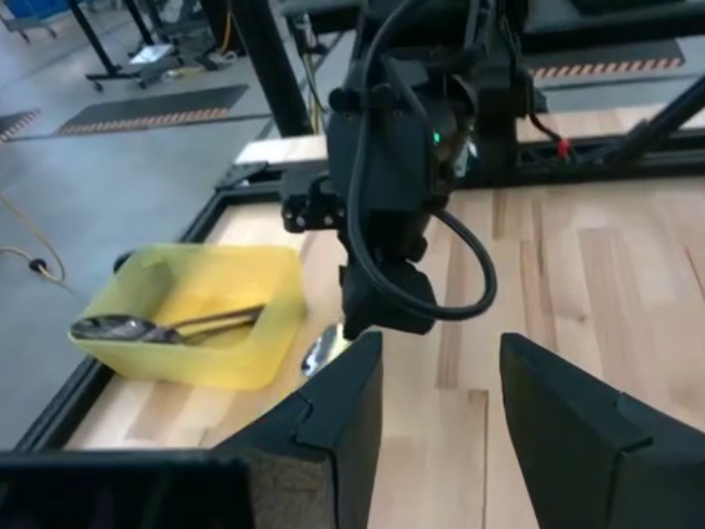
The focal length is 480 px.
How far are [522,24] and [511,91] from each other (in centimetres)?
40.2

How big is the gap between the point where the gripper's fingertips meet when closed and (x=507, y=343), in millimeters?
16

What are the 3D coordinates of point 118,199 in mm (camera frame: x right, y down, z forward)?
(-1280, -359, 2751)

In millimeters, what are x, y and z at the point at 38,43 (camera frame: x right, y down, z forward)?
(-3329, -2362, 5417)

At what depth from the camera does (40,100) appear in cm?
442.4

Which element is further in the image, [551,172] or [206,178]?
[206,178]

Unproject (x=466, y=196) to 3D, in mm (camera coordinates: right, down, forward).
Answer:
(138, -82, 563)

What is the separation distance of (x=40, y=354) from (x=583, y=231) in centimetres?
206.8

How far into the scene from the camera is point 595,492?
0.203ft

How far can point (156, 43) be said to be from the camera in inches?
179.79

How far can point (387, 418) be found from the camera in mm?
373

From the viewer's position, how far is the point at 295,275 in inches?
18.04

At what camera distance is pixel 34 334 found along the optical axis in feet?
6.643

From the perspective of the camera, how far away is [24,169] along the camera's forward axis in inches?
132.20

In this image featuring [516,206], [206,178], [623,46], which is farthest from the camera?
[206,178]

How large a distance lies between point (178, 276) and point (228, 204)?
0.547 ft

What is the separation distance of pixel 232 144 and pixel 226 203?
7.878 ft

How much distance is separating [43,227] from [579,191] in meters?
2.887

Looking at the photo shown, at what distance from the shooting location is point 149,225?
8.064 ft

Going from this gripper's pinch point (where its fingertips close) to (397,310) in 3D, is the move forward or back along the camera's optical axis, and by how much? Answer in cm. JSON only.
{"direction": "forward", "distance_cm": 18.3}

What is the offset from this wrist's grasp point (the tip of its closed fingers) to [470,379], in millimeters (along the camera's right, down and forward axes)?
(76, 74, 271)

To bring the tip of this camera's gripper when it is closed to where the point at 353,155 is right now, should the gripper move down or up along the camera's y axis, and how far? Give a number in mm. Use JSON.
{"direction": "up", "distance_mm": 78}

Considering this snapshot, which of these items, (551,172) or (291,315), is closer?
(291,315)

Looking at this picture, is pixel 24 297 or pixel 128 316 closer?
pixel 128 316

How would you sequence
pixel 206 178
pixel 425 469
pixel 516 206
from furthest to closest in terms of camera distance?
pixel 206 178 → pixel 516 206 → pixel 425 469

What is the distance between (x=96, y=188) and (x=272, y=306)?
2909mm

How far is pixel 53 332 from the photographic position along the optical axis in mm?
2004
